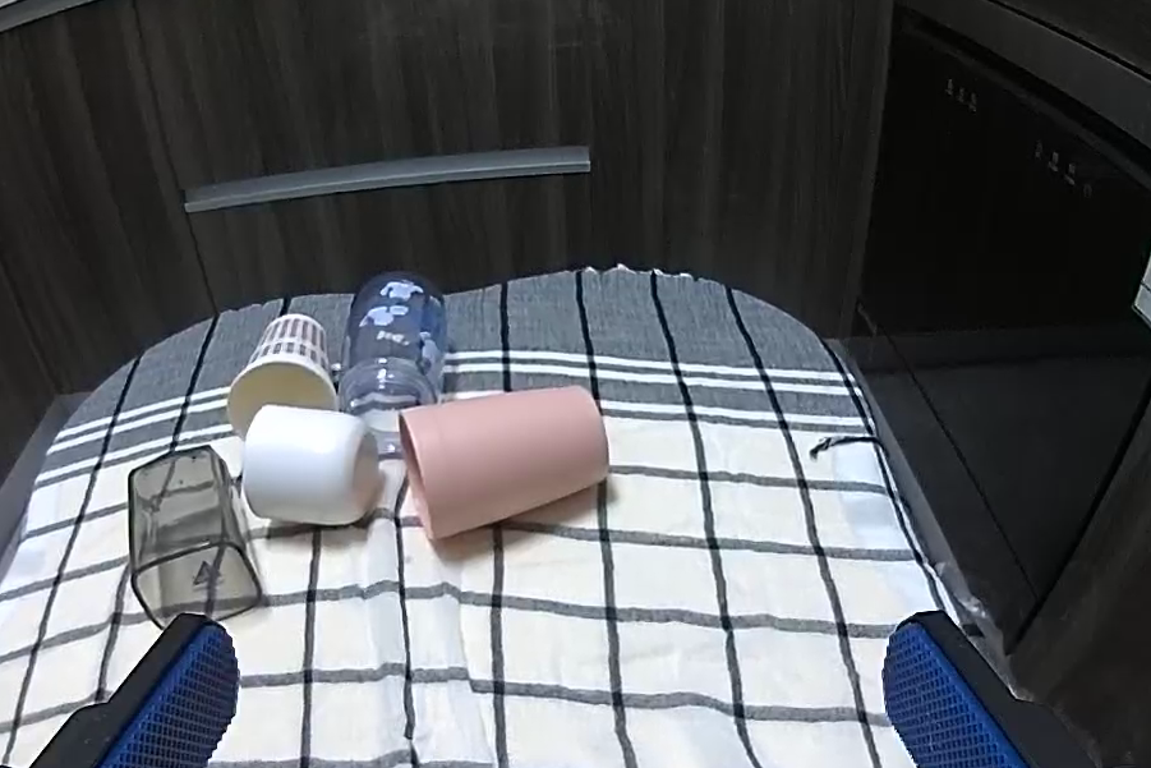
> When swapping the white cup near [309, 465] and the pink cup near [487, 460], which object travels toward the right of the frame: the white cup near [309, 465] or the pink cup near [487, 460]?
the white cup
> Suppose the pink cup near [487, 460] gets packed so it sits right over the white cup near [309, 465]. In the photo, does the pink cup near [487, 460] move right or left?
left
